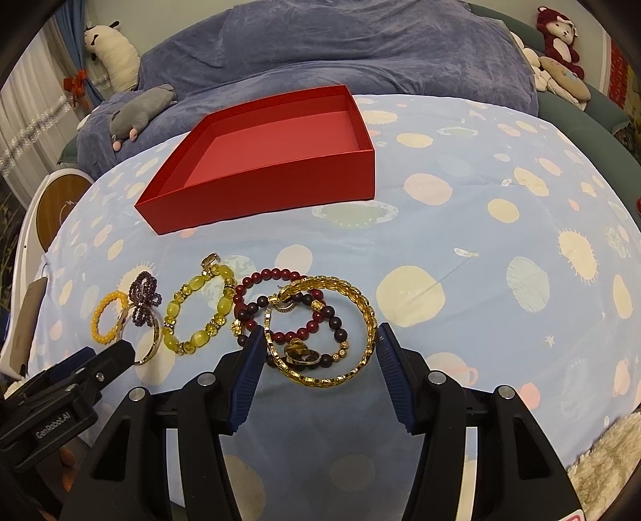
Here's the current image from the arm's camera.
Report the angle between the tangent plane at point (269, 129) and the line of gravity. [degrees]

87

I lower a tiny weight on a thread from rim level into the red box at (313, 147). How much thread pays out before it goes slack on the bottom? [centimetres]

4.8

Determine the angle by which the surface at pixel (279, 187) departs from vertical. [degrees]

1

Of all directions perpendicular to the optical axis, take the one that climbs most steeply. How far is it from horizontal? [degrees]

37

